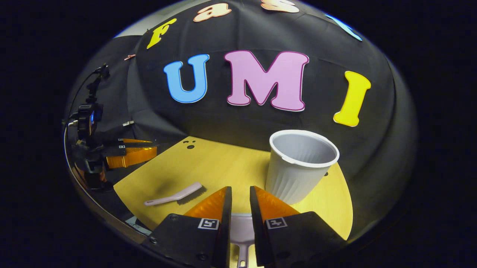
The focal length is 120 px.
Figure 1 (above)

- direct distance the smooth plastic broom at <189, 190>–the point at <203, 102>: 51.9 centimetres
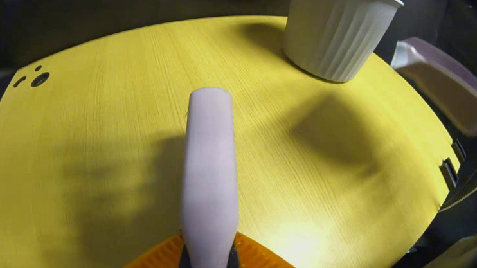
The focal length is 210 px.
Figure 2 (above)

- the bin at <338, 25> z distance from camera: 23.3 centimetres
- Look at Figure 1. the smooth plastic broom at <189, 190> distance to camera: 35.2 centimetres
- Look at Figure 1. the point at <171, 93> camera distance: 63.7 centimetres
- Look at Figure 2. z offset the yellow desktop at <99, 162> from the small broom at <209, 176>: 7.4 centimetres
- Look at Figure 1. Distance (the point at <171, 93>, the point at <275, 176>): 77.7 centimetres
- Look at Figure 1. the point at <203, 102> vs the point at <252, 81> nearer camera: the point at <252, 81>
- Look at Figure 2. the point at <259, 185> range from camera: 20.4 centimetres
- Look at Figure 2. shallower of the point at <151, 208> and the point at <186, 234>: the point at <186, 234>
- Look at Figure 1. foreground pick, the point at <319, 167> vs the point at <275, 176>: the point at <319, 167>
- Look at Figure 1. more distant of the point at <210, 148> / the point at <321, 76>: the point at <210, 148>
